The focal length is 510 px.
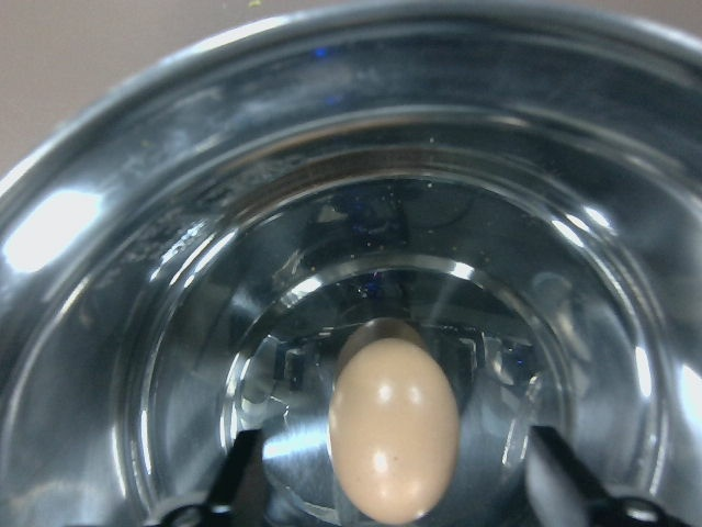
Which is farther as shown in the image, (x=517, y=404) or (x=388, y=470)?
(x=517, y=404)

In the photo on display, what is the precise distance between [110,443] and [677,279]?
0.574ft

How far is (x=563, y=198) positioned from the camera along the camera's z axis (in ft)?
0.508

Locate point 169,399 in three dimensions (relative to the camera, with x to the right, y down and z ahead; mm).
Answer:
(-63, 46, 171)

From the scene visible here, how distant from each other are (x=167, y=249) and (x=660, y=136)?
0.126m

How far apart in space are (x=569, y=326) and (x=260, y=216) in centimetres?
11.8

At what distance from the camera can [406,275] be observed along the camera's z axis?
19.4 cm

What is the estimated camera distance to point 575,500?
0.379ft

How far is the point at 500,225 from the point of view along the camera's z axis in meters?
0.177

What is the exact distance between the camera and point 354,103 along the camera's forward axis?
0.121 m

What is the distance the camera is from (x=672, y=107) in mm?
108

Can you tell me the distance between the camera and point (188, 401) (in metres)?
0.178

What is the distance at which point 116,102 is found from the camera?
0.098 meters

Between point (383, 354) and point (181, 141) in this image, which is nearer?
point (181, 141)

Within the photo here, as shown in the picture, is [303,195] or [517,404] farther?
[517,404]

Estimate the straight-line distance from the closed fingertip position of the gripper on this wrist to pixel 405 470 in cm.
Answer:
0.8

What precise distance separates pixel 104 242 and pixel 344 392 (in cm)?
8.8

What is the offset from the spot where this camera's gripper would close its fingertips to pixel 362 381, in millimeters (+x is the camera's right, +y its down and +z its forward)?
(-10, -20, 2)

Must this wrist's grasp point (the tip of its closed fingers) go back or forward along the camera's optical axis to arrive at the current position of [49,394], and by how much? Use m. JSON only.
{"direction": "back", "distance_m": 0.035}

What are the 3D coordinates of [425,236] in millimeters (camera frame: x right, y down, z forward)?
(25, -10, 186)

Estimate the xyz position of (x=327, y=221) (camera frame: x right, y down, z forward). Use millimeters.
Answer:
(-10, -14, 175)

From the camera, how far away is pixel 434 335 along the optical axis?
0.197 meters

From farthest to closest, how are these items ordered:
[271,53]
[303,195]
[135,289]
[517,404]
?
[517,404], [303,195], [135,289], [271,53]

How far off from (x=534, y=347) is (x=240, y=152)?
134mm

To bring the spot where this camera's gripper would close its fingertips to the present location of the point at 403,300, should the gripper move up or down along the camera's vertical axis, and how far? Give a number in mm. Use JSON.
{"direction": "up", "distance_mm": 44}

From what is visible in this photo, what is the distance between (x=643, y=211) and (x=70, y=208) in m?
0.141

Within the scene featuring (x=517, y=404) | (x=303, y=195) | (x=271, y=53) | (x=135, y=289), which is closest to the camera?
(x=271, y=53)
